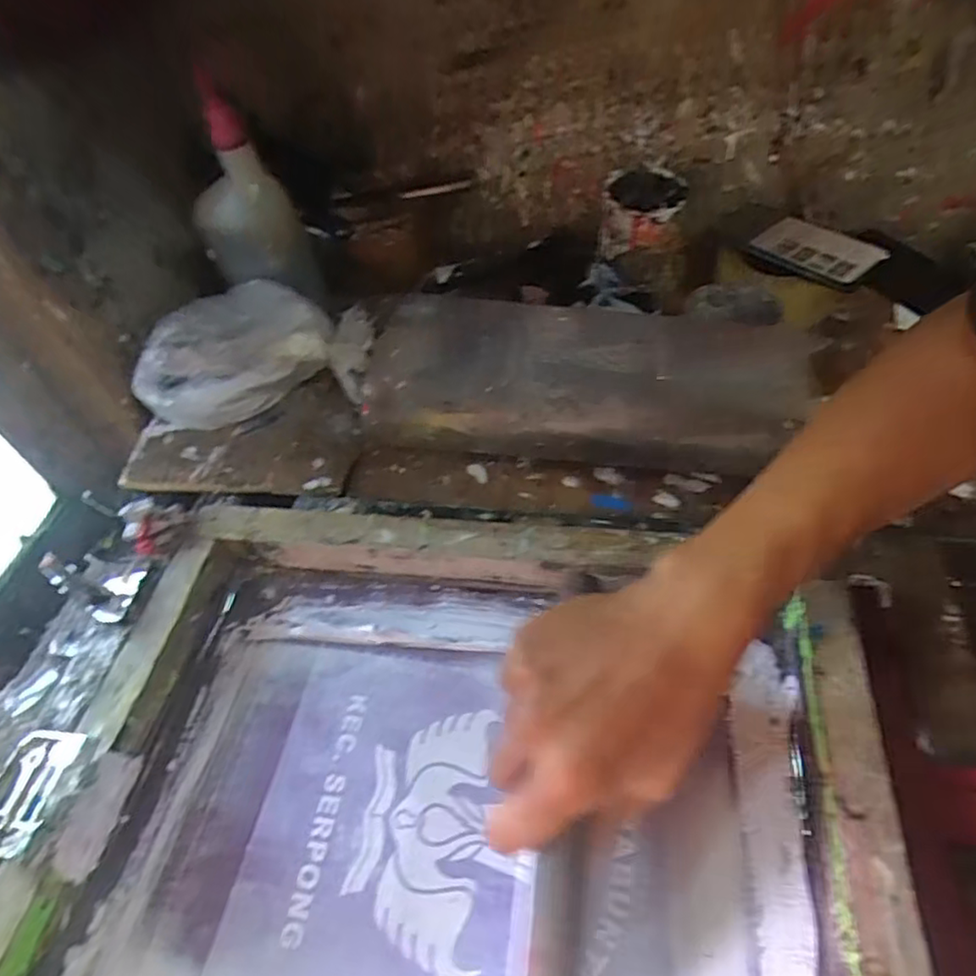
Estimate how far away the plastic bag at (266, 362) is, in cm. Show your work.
Endpoints: (132, 374), (373, 333)
Actual span ≈ 23.5 cm
Span in the image = √((373 - 132)² + (374 - 333)²) = 244 px
Focal length ≈ 620 px
Distance = focal length × actual span / span in the image = 620 × 23.5 / 244 = 59.7 cm
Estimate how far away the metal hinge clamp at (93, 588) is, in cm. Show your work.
Endpoints: (38, 566), (147, 575)
Actual span ≈ 7.6 cm
Span in the image = √((147 - 38)² + (575 - 566)²) = 109 px
Distance = focal length × actual span / span in the image = 620 × 7.6 / 109 = 43.2 cm
